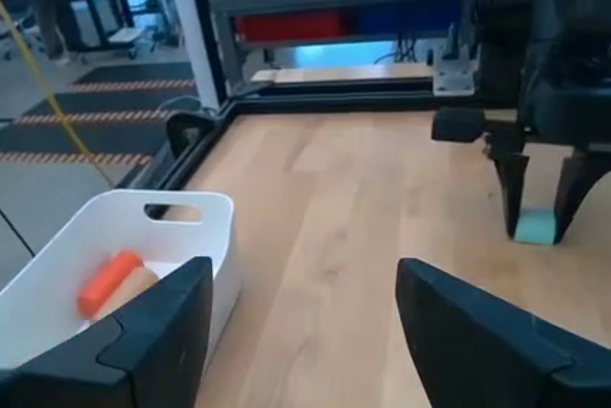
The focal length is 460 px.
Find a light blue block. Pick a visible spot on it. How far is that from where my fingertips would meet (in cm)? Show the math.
Where the fingertips would meet: at (304, 286), depth ~ 11.0 cm
Light blue block: at (536, 224), depth ~ 38.3 cm
Forward = object depth - fingertip depth = 38.3 - 11.0 = 27.3 cm
Right of the fingertips ~ 22.0 cm
Down from the fingertips ~ -0.3 cm
Distance = sqrt(forward**2 + right**2 + down**2) = sqrt(27.3**2 + 22.0**2 + (-0.3)**2) = 35.1 cm
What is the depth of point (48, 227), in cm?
207.3
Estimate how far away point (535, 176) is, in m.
0.458
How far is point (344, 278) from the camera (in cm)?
39.1
